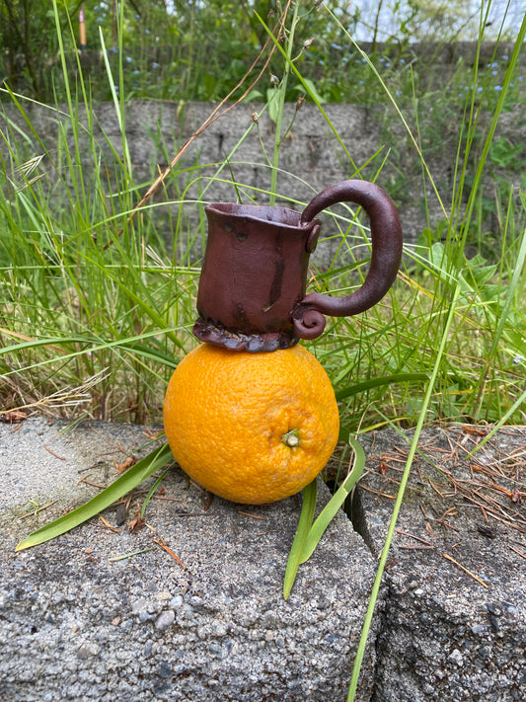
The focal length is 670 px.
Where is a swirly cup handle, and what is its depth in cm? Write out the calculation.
Position in the image: (379, 257)
Opposite edges: (314, 338), (379, 188)
Size in pixels = sqrt((379 - 314)**2 + (338 - 188)**2) = 163 px
Physical size ~ 7.3 cm
Depth = focal length * physical size / size in pixels = 670 * 7.3 / 163 = 30.0 cm
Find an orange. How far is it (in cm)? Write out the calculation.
Position in the image: (251, 421)
Opposite edges: (164, 409), (338, 432)
Size in pixels = sqrt((338 - 164)**2 + (432 - 409)**2) = 176 px
Physical size ~ 8.1 cm
Depth = focal length * physical size / size in pixels = 670 * 8.1 / 176 = 30.8 cm
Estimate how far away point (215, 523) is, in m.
0.33
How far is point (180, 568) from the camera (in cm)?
30.1
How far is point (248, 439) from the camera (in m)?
0.30
